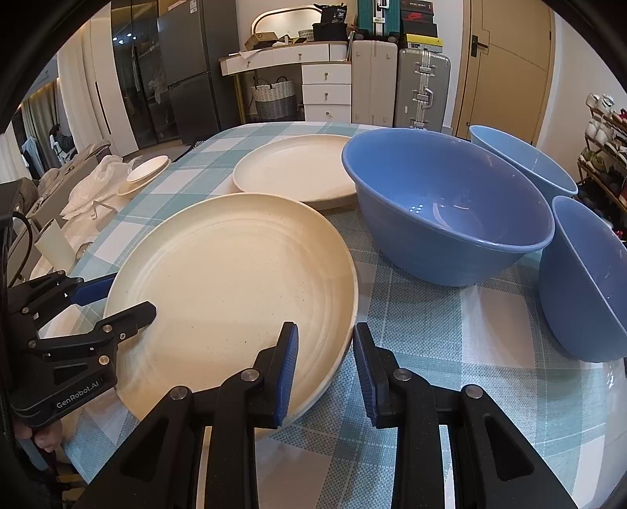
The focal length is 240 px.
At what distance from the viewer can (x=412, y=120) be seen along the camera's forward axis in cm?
148.5

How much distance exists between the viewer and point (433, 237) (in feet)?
0.392

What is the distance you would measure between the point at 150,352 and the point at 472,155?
35.9 centimetres

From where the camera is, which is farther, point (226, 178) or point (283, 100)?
point (283, 100)

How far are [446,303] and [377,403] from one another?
0.152 m

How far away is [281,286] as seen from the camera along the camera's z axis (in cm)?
18.0

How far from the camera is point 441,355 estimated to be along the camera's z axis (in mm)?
160

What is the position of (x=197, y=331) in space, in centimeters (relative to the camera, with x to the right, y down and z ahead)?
(-9.8, 4.6, 16.3)

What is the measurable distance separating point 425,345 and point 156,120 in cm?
314.5

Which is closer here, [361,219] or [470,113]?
[361,219]

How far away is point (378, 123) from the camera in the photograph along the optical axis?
5.222 ft

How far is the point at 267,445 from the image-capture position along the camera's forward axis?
124 mm

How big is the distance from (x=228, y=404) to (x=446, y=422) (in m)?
0.070

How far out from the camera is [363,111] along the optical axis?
1546 mm

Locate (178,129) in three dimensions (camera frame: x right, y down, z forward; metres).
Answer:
(-1.519, -1.464, 1.821)

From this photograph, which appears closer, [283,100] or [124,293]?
[124,293]

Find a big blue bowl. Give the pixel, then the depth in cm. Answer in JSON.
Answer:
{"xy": [450, 207], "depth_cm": 23.3}

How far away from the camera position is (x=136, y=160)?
2.419 feet
